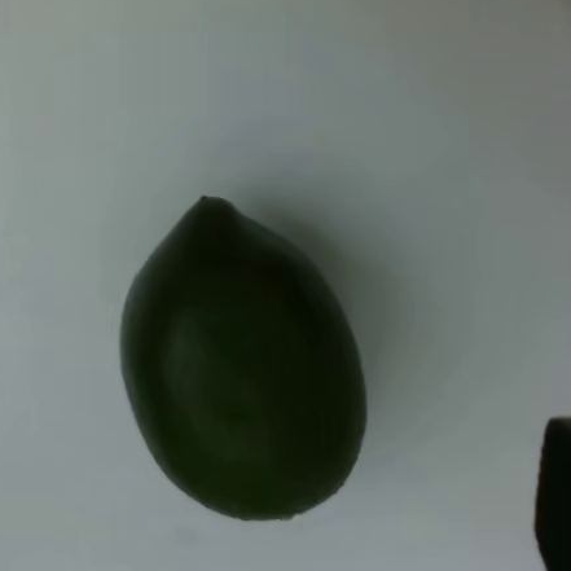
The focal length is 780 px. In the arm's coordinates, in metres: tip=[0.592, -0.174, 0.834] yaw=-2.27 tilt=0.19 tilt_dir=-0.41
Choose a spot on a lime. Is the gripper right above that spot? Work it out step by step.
Lime: at (242, 364)
Going straight down, the gripper lands at: (251, 353)
Gap right in the picture ~ -0.002 m
Gap up in the picture ~ -0.003 m
Picture right, in the arm's axes = (cos(yaw), sin(yaw)) = (cos(-2.27), sin(-2.27)) = (-0.644, -0.765)
Picture up, in the arm's axes = (-sin(yaw), cos(yaw)) = (0.765, -0.644)
Move = gap right * picture right + gap up * picture up = -0.002 * (-0.644, -0.765) + (-0.003) * (0.765, -0.644) = (-0.001, 0.003) m
Goal = tip + move = (0.592, -0.174) + (-0.001, 0.003) = (0.591, -0.171) m
Length of the move = sqrt((-0.001)**2 + 0.003**2) = 0.003 m
Lined up (within 0.02 m)? 0.003 < 0.02, so yes
